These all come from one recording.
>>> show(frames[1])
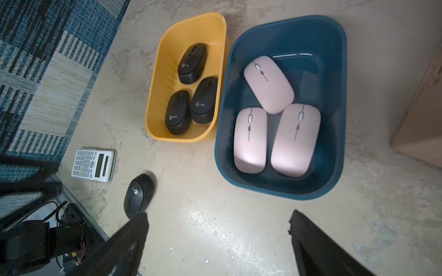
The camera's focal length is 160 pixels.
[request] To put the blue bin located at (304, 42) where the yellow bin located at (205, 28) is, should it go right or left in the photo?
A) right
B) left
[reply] B) left
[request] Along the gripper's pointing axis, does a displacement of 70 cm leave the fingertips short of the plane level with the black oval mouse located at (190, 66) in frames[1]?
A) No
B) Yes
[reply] A) No
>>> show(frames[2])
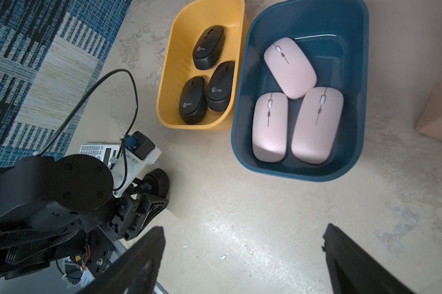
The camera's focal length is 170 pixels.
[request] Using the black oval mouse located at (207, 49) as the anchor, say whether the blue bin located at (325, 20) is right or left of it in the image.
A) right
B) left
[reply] A) right
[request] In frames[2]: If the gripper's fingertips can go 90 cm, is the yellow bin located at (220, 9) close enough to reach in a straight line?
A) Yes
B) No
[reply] A) Yes
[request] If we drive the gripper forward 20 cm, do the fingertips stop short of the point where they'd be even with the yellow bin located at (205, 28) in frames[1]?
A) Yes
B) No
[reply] A) Yes
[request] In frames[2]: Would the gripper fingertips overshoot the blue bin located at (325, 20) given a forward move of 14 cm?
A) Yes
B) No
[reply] B) No
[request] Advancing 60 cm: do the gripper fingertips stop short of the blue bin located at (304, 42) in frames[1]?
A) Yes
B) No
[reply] B) No
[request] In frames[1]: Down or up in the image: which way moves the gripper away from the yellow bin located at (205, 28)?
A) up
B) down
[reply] B) down
